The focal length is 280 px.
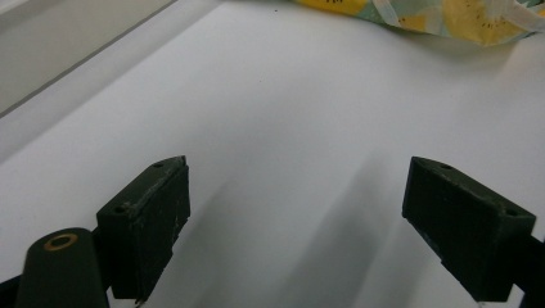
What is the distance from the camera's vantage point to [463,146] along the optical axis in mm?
135

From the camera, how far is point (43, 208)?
11.1cm

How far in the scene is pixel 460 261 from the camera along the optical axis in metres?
0.072

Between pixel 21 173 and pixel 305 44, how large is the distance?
147 mm

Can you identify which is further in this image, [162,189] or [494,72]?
[494,72]

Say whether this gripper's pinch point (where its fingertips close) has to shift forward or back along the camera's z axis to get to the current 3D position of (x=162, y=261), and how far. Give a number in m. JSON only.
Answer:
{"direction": "back", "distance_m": 0.040}

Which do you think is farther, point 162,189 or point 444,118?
point 444,118

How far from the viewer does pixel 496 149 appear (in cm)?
13.6

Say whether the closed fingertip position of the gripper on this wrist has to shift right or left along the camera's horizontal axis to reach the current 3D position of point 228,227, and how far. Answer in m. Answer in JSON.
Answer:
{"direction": "left", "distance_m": 0.028}

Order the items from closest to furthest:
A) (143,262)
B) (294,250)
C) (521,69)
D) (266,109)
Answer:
(143,262)
(294,250)
(266,109)
(521,69)

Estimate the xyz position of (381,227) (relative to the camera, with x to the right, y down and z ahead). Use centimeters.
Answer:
(4.5, 3.1, 11.7)

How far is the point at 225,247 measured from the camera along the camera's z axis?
0.360 feet

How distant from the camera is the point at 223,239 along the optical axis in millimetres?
111

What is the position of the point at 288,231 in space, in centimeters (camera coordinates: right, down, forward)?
(0.6, 3.2, 11.4)

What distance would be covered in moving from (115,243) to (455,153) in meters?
0.144

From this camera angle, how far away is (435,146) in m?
0.134

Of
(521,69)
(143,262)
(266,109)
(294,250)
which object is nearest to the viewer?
(143,262)

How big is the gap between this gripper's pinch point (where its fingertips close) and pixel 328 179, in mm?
19

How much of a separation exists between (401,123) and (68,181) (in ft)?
0.504

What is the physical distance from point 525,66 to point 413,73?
2.72 inches

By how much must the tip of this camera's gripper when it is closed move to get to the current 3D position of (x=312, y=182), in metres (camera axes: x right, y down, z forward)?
(0.008, 0.005, 0.009)

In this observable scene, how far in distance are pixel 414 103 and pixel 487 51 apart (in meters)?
0.065

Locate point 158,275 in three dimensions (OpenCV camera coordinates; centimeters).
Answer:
(-3.0, 3.2, 7.2)

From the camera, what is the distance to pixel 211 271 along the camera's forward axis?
0.106 metres

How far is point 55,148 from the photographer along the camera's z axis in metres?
0.121

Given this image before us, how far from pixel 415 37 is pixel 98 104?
0.176 meters

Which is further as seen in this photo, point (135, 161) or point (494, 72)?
point (494, 72)
